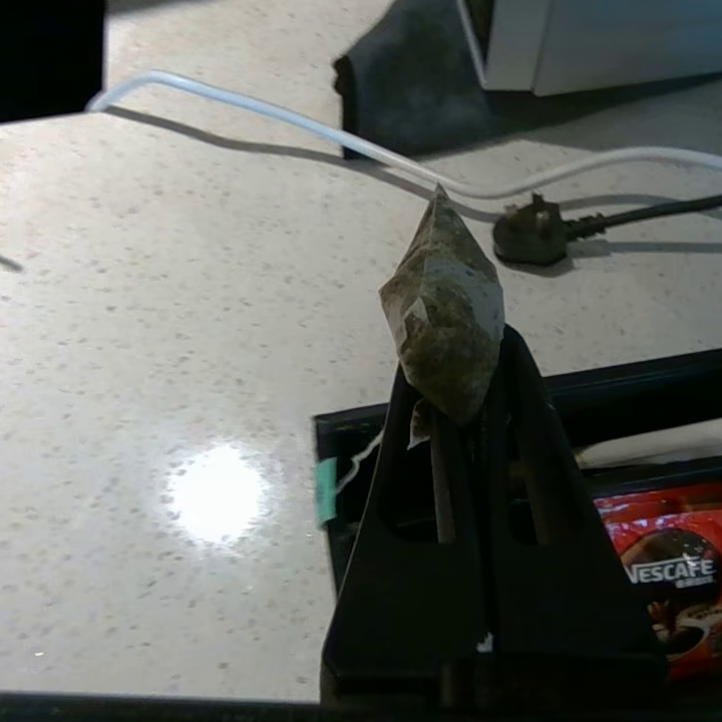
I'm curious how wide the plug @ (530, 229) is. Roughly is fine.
40 mm
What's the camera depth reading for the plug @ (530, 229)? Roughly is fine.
341 mm
